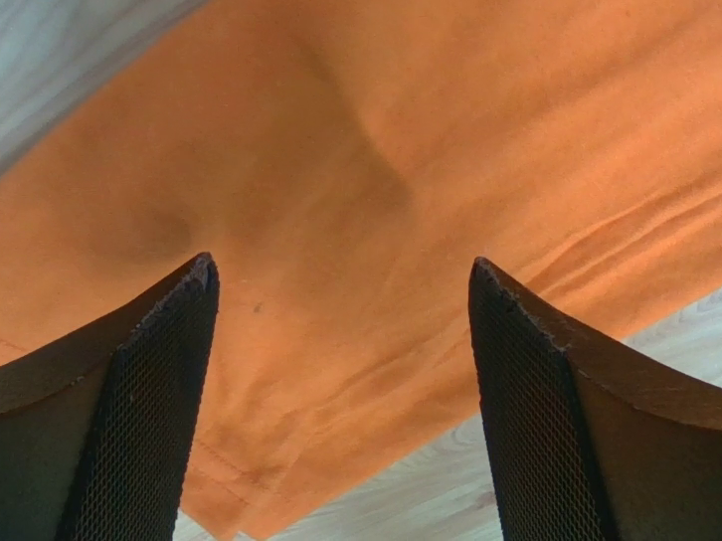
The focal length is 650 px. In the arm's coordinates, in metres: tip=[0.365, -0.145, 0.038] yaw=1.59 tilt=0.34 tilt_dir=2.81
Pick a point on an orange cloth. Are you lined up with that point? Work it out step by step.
Orange cloth: pixel (589, 65)
Going straight down, the gripper lands at: (332, 221)
Gap right in the picture ≈ 0.060 m
Gap up in the picture ≈ 0.041 m
Picture right, in the arm's axes = (cos(yaw), sin(yaw)) = (cos(1.59), sin(1.59)) = (-0.019, 1.000)
Picture up, in the arm's axes = (-sin(yaw), cos(yaw)) = (-1.000, -0.019)
Move = gap right × picture right + gap up × picture up = 0.060 × (-0.019, 1.000) + 0.041 × (-1.000, -0.019) = (-0.042, 0.059) m
Target = tip + move = (0.365, -0.145) + (-0.042, 0.059) = (0.323, -0.086) m
Distance to move = √((-0.042)² + 0.059²) = 0.072 m
Lined up (within 0.02 m)? 0.072 ≥ 0.02, so no
